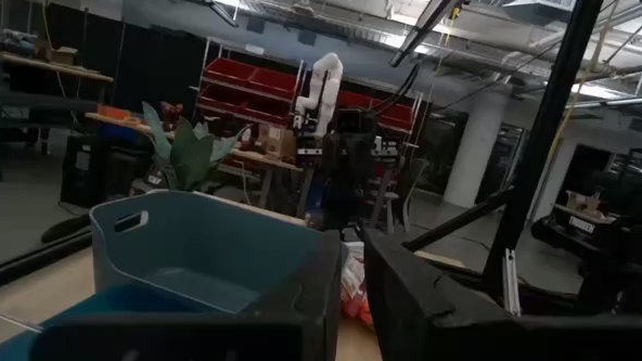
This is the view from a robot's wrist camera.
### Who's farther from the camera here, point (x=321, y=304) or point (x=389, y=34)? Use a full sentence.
Between point (x=321, y=304) and point (x=389, y=34), the greater distance from the camera belongs to point (x=389, y=34).

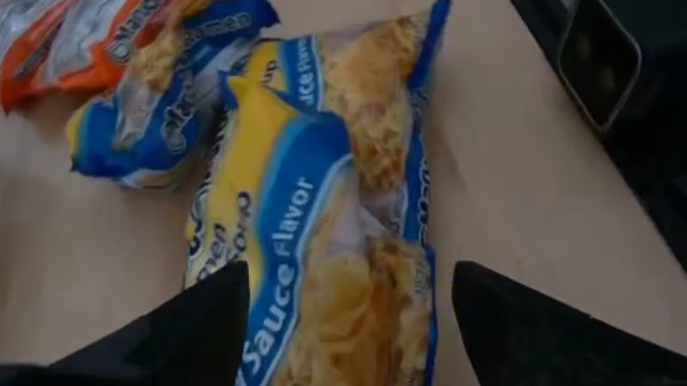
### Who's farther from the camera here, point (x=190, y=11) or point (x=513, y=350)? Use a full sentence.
Between point (x=190, y=11) and point (x=513, y=350), the greater distance from the camera belongs to point (x=190, y=11).

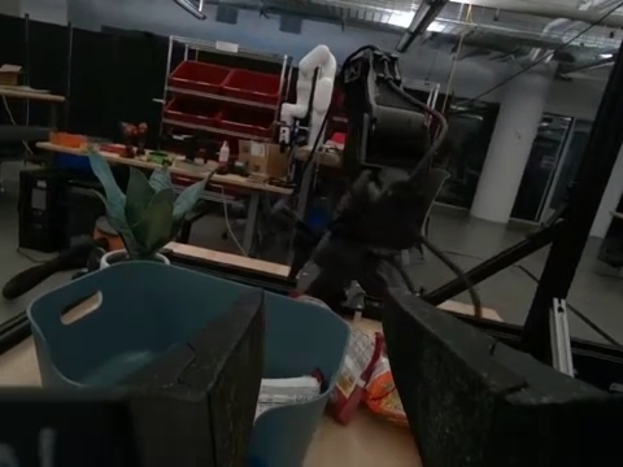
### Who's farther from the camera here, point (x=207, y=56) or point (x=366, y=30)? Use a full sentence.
Between point (x=207, y=56) and point (x=366, y=30), the greater distance from the camera belongs to point (x=366, y=30).

